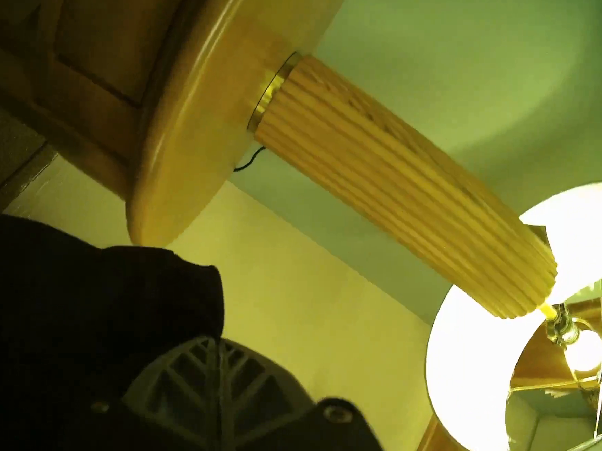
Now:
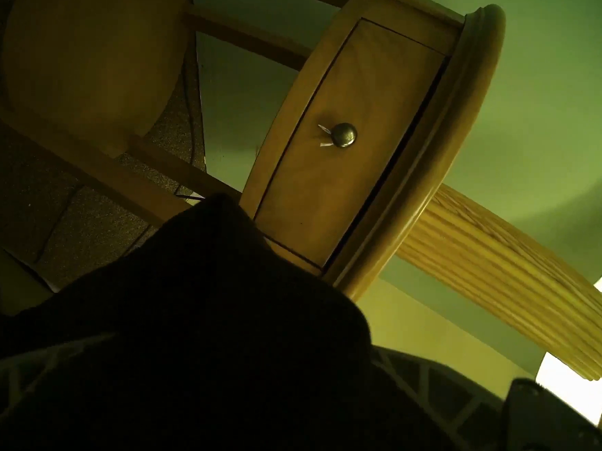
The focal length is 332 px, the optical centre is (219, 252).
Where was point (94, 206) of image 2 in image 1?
out of view
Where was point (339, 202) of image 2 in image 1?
out of view
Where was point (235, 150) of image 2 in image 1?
hidden
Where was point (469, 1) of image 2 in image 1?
out of view
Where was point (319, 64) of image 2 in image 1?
out of view
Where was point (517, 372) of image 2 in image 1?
[417, 324]
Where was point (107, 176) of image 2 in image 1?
out of view
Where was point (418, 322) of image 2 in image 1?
[321, 269]
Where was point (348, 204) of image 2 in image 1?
out of view
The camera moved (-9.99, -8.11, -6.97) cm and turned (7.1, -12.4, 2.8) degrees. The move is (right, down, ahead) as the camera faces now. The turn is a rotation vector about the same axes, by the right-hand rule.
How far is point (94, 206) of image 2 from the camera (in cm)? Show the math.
Match in image 1: out of view, so can't triangulate
Depth by eye ~ 91.5 cm
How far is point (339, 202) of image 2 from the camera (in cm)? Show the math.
Match in image 1: out of view, so can't triangulate
Depth by eye ~ 26.2 cm
